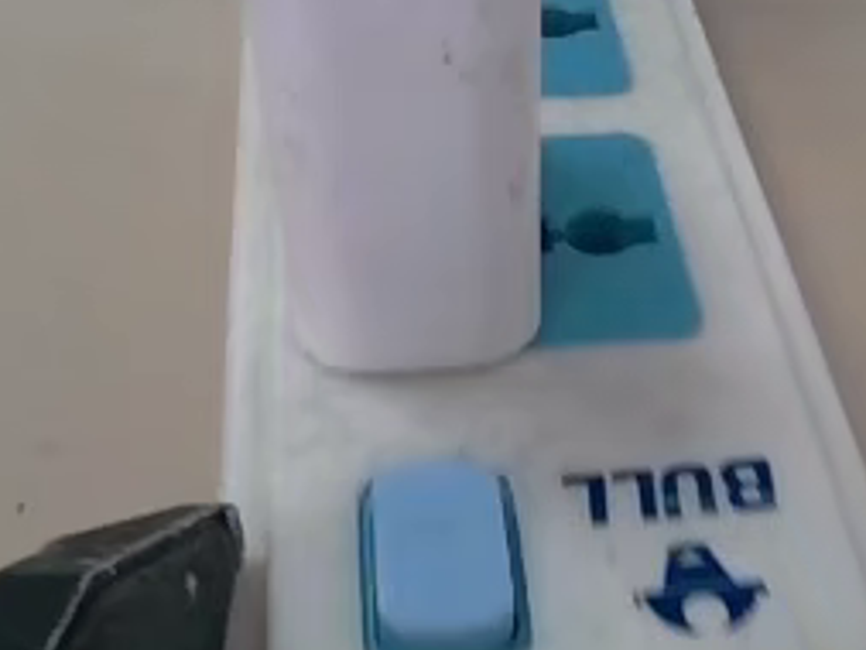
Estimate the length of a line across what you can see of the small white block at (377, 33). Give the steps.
Real span ~ 2.2 cm
Edge pixels: (245, 39), (539, 27)
Span in the image = sqrt((539 - 245)**2 + (39 - 27)**2) = 294 px
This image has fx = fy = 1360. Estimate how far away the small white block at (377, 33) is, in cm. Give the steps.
Depth = focal length * real span / span in the image = 1360 * 2.2 / 294 = 10.2 cm
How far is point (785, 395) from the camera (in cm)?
13.2
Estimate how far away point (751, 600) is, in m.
0.11
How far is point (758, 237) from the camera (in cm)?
14.8
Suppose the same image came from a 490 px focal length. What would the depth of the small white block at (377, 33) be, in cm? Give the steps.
Depth = focal length * real span / span in the image = 490 * 2.2 / 294 = 3.7 cm
